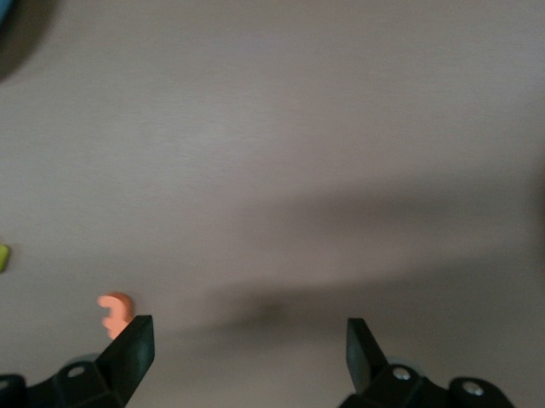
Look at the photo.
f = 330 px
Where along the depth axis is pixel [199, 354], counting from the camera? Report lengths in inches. Its depth is about 8.7 inches.
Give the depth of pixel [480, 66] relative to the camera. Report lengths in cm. The depth is 18.9 centimeters.
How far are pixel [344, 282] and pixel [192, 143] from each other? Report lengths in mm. My estimate is 130 millimeters.
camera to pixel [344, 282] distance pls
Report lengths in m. 0.208 meters or so.
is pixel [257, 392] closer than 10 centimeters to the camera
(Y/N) N
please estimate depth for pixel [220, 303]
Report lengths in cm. Somewhere near 21.7 centimeters.
